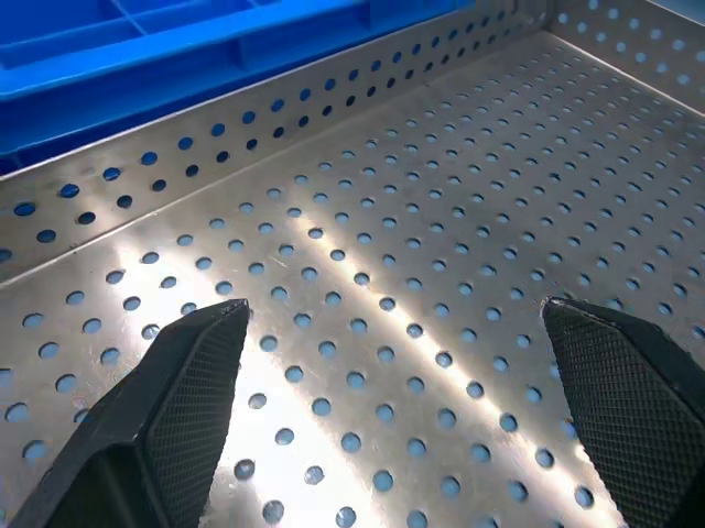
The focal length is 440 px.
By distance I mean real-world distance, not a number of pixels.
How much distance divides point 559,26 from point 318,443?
1.206ft

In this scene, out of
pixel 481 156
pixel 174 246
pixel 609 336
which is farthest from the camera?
pixel 481 156

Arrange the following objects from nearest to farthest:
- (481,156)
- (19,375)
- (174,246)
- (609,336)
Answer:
(609,336) < (19,375) < (174,246) < (481,156)

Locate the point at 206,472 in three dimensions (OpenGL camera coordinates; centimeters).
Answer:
(-2.4, -3.6, -7.4)

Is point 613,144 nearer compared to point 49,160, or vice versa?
point 49,160

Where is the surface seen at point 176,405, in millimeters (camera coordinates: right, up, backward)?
(-25, -21, -64)

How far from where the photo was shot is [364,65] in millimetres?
238

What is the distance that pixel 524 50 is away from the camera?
336 millimetres

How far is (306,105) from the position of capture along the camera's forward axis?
22.8cm

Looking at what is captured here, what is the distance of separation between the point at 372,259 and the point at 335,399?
7.0 centimetres

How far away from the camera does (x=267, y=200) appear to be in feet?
0.718

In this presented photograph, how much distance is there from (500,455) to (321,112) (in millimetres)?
189

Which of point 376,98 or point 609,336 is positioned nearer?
point 609,336

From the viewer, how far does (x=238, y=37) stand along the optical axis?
0.655 ft

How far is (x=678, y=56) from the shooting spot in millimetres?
301

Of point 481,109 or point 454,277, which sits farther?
point 481,109

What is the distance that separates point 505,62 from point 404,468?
29.7 cm

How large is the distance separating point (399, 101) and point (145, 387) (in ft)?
0.835

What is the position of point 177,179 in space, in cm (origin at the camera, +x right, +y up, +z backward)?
(-8.0, 4.0, -20.4)

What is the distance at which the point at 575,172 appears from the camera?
0.257m

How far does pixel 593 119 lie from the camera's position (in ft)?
0.957

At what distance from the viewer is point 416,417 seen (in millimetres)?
162

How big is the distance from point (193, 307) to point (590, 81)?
32.1cm
